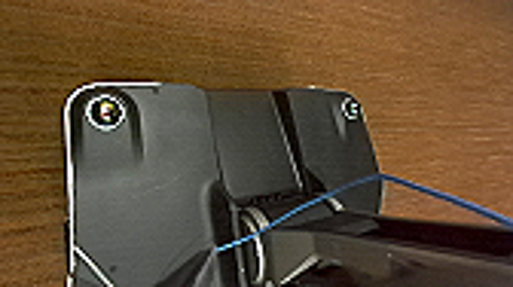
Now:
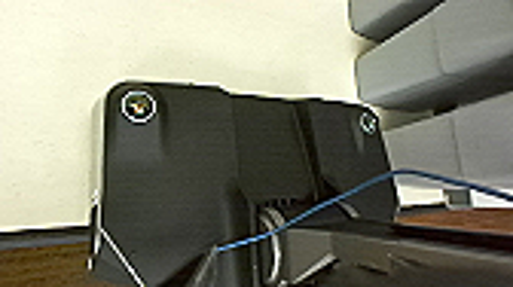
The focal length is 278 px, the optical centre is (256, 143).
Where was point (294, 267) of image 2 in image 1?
[280, 267]
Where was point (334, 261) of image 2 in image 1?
[319, 260]
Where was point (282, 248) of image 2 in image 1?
[266, 250]
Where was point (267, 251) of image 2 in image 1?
[251, 254]
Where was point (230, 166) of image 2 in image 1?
[209, 167]
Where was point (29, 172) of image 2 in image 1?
out of view
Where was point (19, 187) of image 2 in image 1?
out of view
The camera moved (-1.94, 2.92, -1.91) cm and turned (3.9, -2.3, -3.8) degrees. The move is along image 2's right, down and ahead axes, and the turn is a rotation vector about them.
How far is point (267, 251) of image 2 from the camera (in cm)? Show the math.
Same point in image 1: (251, 254)
Lens distortion: small
Without the rotation = (251, 254) rotated by (-3.9, 2.3, 3.8) degrees = (254, 276)
Shift in y = 276 - 251 = 25 px
Pixels from centre = 276 - 143 = 133 px
Depth = (focal length × move down - pixels from centre × move ahead) / shift = (278 × 2.92 - 133 × (-1.91)) / 25 = (811.76 - (-254.03)) / 25 = 1065.79 / 25 = 42.6 cm
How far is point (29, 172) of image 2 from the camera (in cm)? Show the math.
Same point in image 1: out of view, so can't triangulate
Estimated depth ≈ 61.9 cm
